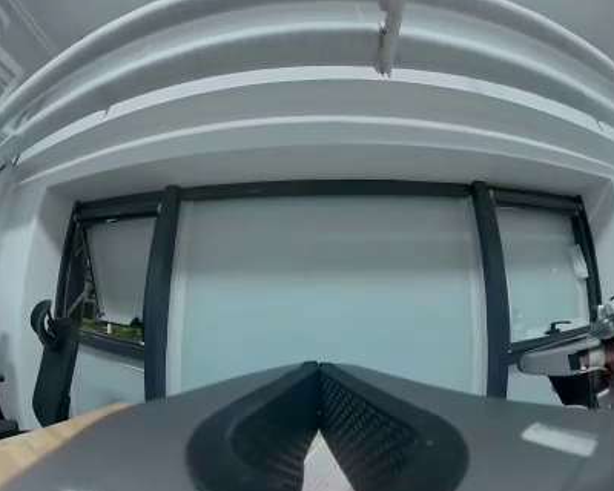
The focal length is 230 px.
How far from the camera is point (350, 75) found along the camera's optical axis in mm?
825

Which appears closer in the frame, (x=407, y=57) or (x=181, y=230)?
(x=407, y=57)

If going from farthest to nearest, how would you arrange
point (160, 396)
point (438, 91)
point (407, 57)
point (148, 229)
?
point (148, 229) → point (160, 396) → point (438, 91) → point (407, 57)

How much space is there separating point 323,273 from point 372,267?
24.6 cm

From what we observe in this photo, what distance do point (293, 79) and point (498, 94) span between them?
0.942m

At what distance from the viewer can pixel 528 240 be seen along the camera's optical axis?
1055mm

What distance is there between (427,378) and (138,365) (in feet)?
5.110

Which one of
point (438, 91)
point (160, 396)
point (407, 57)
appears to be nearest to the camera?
point (407, 57)

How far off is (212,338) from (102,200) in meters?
1.262

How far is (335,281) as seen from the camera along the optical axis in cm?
111.3

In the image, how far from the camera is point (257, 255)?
118.2 cm

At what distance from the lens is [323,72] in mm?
832

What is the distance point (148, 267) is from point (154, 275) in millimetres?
67

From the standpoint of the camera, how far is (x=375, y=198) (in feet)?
3.956

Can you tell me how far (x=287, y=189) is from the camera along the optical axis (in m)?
1.198

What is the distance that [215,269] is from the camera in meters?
1.183

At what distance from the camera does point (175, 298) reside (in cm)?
114.7

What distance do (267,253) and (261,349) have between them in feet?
1.563

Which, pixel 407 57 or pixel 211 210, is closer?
pixel 407 57

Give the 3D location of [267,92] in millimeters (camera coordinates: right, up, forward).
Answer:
(-173, 663, 902)

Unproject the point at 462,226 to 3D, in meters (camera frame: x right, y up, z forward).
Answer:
(0.855, 0.111, 1.127)

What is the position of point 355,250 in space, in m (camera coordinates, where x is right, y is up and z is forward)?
(0.242, -0.026, 1.144)
